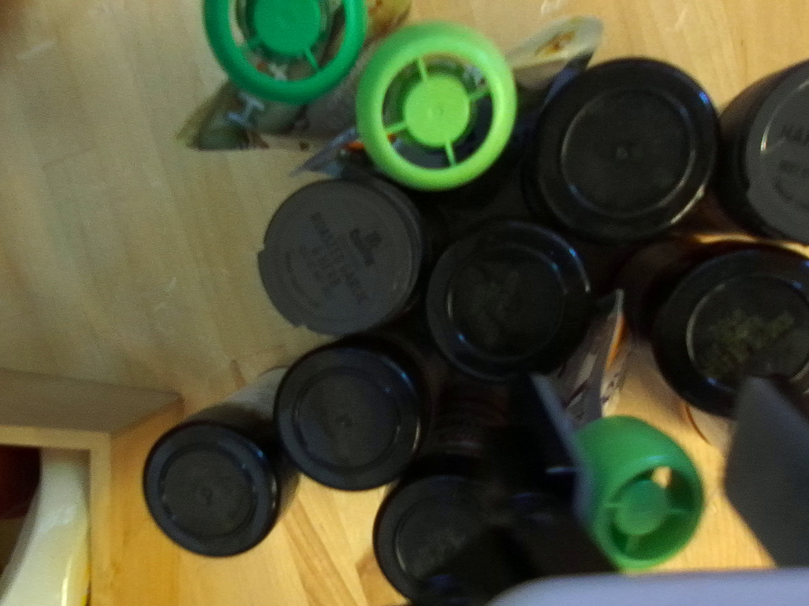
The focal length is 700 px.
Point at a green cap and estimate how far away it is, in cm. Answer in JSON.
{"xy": [645, 497], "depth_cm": 14.7}
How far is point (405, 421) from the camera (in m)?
0.19
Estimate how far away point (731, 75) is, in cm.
25.5
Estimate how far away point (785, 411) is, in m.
0.14
